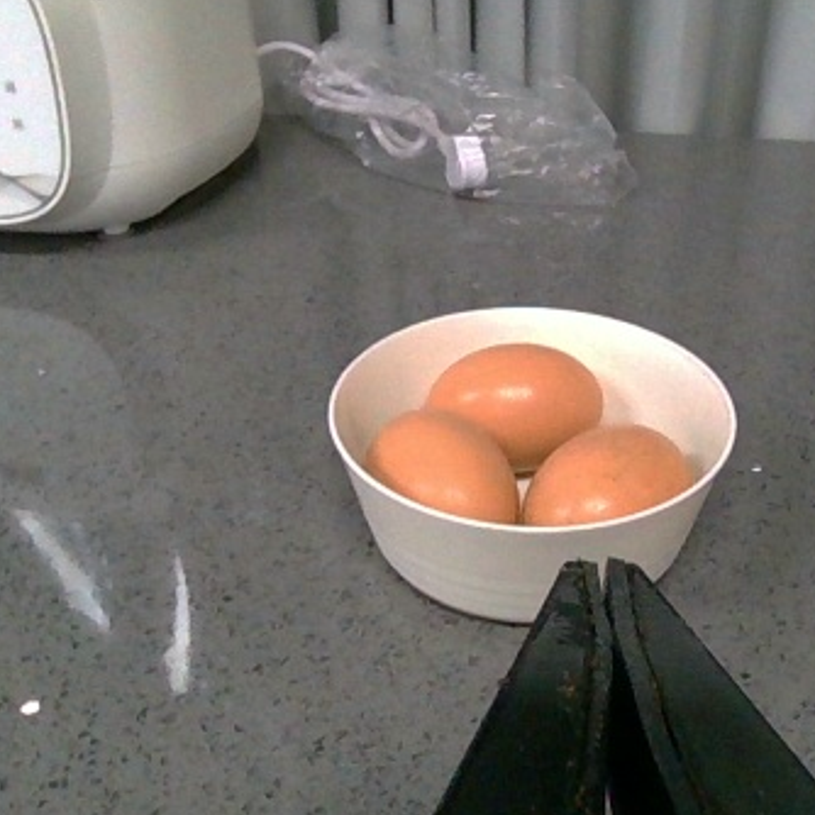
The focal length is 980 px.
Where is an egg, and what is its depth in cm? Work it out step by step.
Location: (608, 472)
Endpoints: (526, 495), (681, 451)
Size in pixels = √((681 − 526)² + (495 − 451)²) = 161 px
True size ≈ 4.6 cm
Distance from the camera = focal length × true size / size in pixels = 980 × 4.6 / 161 = 28.0 cm
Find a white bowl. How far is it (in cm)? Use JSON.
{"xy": [489, 569], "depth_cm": 24.8}
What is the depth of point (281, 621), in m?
0.27
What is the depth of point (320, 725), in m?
0.24
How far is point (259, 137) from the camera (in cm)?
63.9
